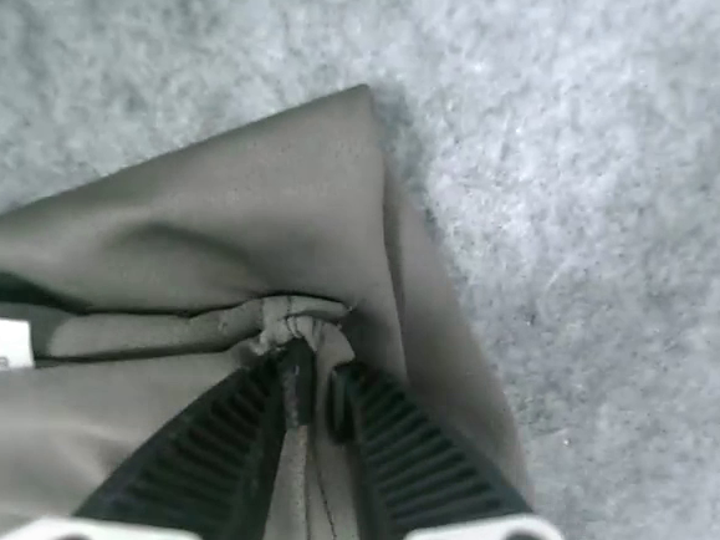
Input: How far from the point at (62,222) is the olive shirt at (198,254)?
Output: 2.8 centimeters.
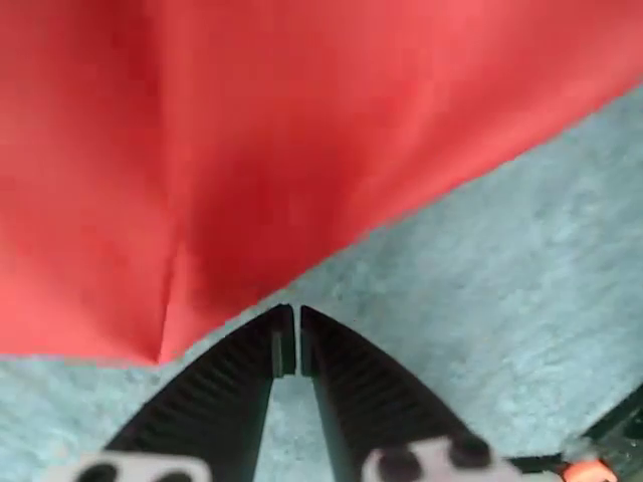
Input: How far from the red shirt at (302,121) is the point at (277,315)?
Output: 5.3 centimeters.
